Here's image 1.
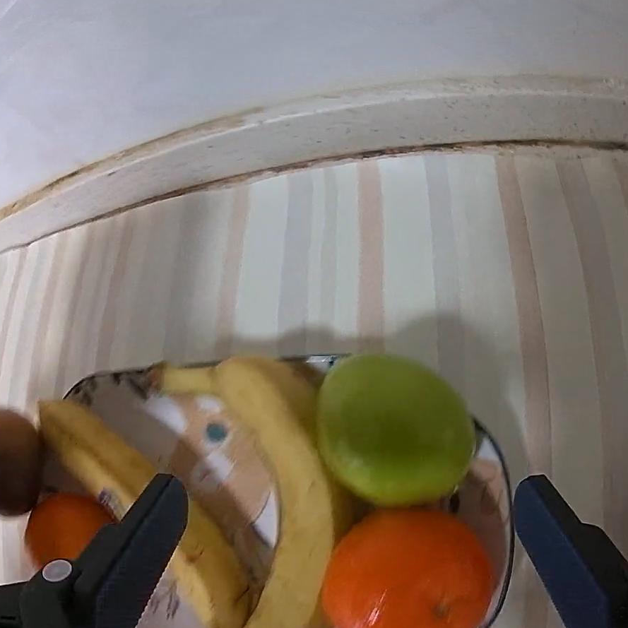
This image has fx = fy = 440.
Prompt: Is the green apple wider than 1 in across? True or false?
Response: True.

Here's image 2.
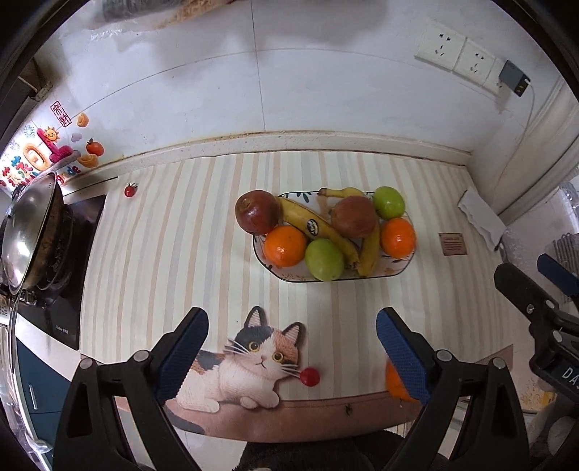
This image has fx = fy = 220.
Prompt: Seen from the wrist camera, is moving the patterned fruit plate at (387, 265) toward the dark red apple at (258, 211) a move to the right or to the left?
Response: Left.

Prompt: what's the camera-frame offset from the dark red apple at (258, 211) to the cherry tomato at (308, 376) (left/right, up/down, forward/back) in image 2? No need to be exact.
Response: Right 3 in; down 9 in; back 1 in.

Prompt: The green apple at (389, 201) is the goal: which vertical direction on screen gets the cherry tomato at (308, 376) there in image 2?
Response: Up.

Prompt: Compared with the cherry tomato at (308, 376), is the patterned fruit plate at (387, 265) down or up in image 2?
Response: Up.

